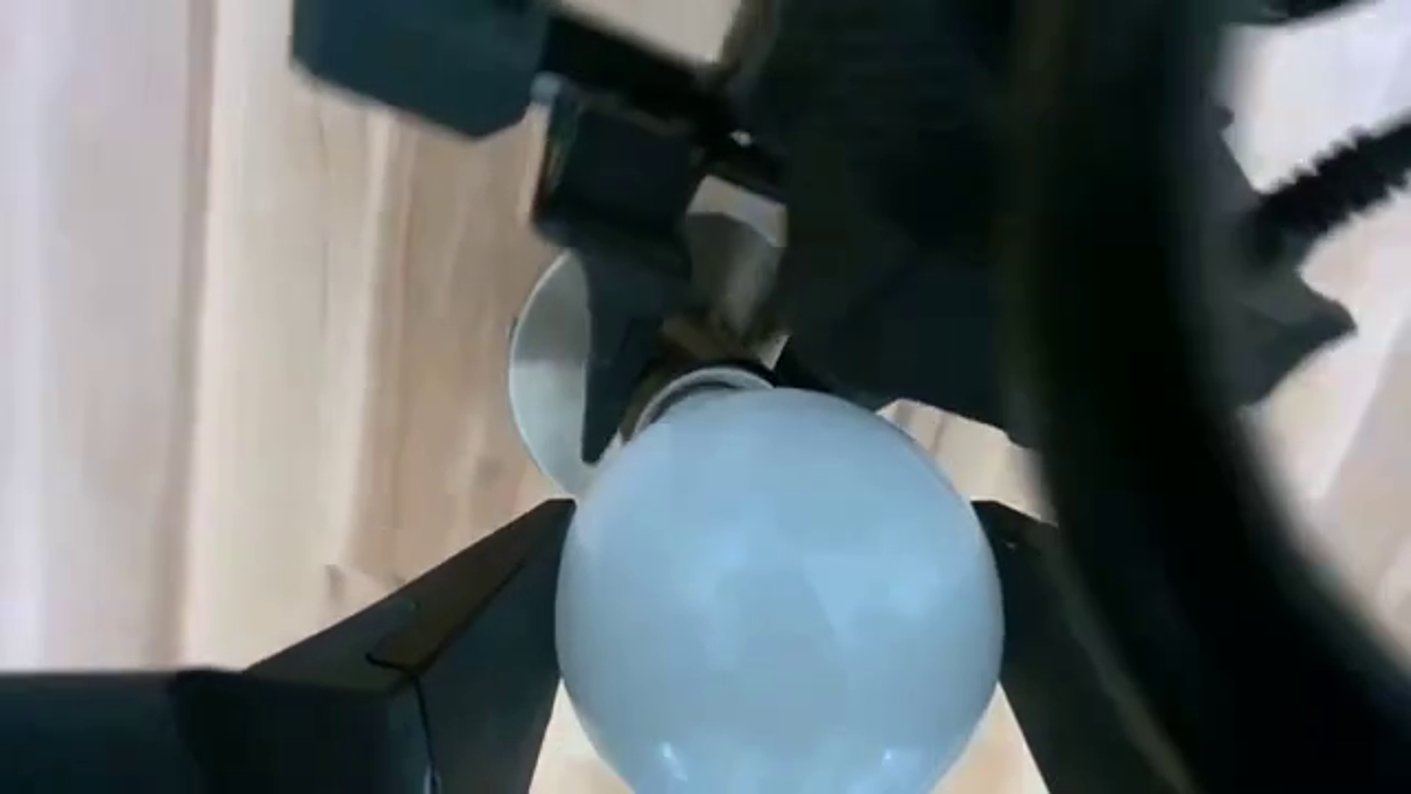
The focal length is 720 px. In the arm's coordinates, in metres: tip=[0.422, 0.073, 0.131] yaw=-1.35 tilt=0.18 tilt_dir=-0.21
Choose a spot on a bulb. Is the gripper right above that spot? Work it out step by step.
Bulb: at (781, 625)
Spot straight below the gripper: (782, 523)
Gap right in the image ≈ -0.005 m
Gap up in the image ≈ 0.001 m
Image right, in the arm's axes = (cos(yaw), sin(yaw)) = (cos(-1.35), sin(-1.35)) = (0.219, -0.976)
Image up, in the arm's axes = (-sin(yaw), cos(yaw)) = (0.976, 0.219)
Move = gap right × image right + gap up × image up = -0.005 × (0.219, -0.976) + 0.001 × (0.976, 0.219) = (0.000, 0.005) m
Target = tip + move = (0.422, 0.073) + (0.000, 0.005) = (0.422, 0.078) m
Length of the move = √(0.000² + 0.005²) = 0.005 m
Lined up (within 0.02 m)? 0.005 < 0.02, so yes
